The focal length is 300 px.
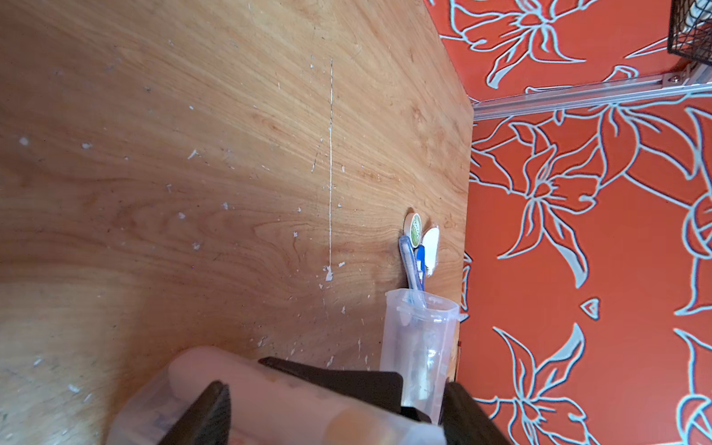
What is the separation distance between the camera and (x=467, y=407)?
0.273 feet

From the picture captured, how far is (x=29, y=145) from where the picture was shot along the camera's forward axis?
10.6 centimetres

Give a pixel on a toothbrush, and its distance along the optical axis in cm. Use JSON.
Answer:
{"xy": [411, 265], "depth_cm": 39.9}

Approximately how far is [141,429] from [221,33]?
0.197 metres

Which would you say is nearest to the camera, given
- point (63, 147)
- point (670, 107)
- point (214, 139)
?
point (63, 147)

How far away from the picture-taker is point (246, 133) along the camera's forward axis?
0.621 feet

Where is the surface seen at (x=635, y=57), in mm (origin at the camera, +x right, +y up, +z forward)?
(528, 292, 604)

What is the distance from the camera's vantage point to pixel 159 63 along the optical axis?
0.471 feet

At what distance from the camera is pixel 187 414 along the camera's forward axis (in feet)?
0.246

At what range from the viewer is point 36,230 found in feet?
0.354

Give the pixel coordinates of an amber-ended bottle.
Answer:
[353, 437]

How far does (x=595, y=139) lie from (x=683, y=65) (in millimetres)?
173

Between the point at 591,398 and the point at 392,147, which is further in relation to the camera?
the point at 591,398

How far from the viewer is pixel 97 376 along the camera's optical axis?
12.5cm

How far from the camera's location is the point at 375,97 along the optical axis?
0.333 m

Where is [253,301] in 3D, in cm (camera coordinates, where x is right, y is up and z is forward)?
(-6.8, -5.0, 19.8)

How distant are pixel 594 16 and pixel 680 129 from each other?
323 millimetres

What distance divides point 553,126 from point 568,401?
22.98 inches

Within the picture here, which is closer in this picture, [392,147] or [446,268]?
[392,147]

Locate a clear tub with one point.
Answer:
(277, 432)
